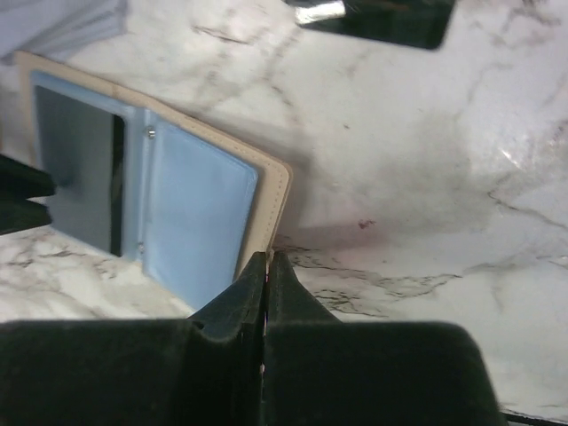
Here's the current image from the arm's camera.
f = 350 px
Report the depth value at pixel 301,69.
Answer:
Approx. 5.5 inches.
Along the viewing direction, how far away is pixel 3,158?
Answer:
Approx. 6.6 inches.
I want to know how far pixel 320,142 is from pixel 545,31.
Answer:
Approx. 3.3 inches.
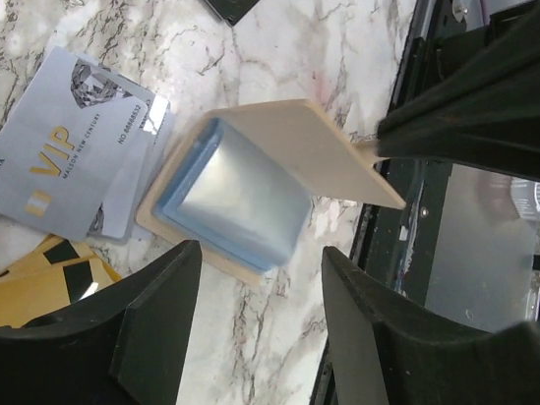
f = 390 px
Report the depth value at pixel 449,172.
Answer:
Approx. 19.1 inches.
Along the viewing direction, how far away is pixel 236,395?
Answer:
Approx. 10.5 inches.
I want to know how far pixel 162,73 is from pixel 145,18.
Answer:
Approx. 1.3 inches.
